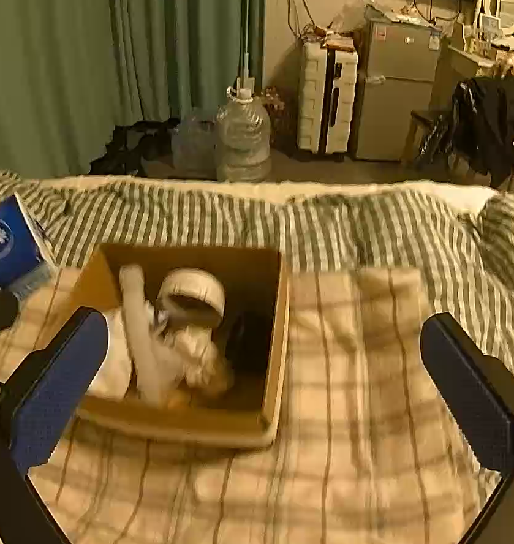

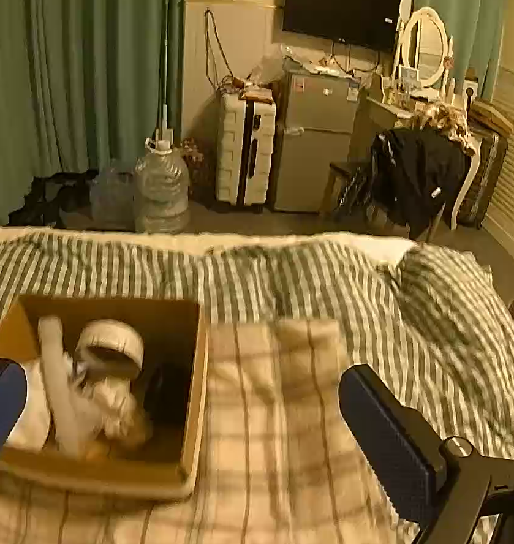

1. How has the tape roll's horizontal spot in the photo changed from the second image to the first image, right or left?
Right.
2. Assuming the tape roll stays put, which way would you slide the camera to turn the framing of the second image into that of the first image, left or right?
Left.
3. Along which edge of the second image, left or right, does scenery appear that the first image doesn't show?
Right.
